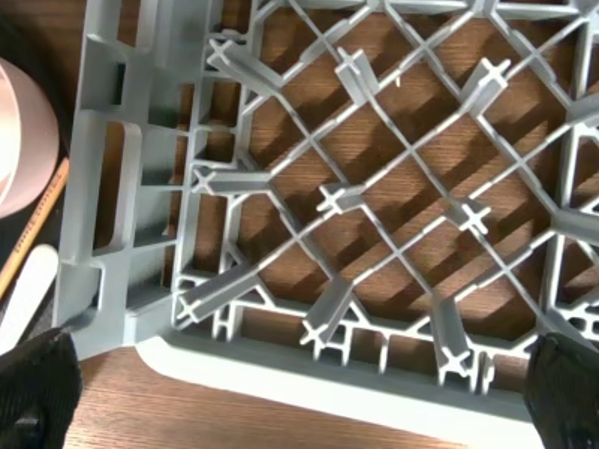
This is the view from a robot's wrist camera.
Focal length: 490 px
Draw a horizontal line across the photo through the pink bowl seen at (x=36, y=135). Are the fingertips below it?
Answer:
yes
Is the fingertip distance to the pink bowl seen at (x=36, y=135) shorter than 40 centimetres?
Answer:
yes
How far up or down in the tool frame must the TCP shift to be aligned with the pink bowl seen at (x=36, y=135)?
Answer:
2.5 centimetres down
